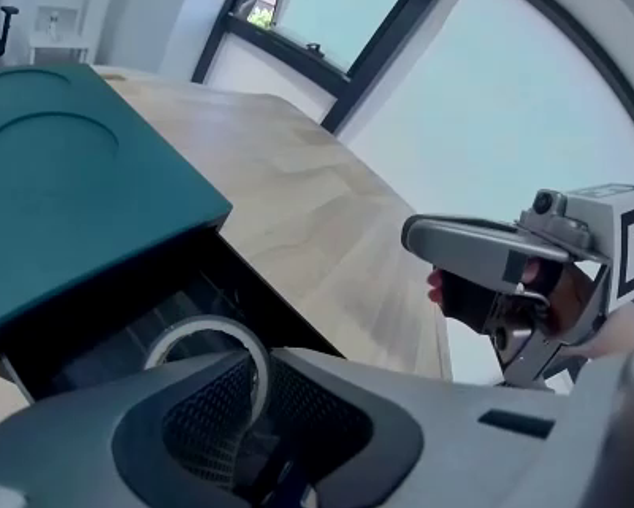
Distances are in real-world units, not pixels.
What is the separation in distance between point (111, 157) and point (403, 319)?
362 millimetres

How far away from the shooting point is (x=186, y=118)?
1.000ft

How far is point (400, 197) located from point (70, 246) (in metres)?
0.831

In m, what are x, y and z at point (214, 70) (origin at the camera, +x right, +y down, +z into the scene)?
(-0.604, -1.178, 1.181)

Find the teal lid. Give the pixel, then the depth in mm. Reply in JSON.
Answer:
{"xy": [43, 173], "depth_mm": 66}

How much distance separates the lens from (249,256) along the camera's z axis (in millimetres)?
220

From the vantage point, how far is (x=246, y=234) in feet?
0.774

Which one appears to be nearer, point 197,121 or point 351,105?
point 197,121

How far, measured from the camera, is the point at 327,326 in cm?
23.1

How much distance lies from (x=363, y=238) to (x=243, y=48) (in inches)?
55.59

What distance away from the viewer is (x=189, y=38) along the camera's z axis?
0.917 meters

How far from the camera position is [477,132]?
90.8cm

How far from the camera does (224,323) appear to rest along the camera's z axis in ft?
0.339

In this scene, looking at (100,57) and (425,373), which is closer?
(425,373)

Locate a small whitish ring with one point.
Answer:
(187, 343)

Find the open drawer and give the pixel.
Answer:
(116, 316)

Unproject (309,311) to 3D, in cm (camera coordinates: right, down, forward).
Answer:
(-0.6, 5.5, 22.8)

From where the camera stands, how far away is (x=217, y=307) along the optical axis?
16.6 centimetres

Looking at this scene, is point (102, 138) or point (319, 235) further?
point (319, 235)

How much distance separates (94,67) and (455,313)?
641mm
